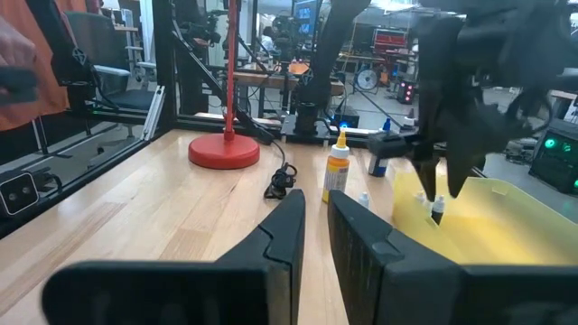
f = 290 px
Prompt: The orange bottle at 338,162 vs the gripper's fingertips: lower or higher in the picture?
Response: Higher

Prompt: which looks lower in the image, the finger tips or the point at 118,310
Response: The point at 118,310

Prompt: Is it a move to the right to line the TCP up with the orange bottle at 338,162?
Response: Yes

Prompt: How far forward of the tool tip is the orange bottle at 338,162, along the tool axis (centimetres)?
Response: 32.7

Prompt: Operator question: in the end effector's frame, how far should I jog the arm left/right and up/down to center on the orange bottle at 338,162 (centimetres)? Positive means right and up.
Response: [6.4, -10.0]

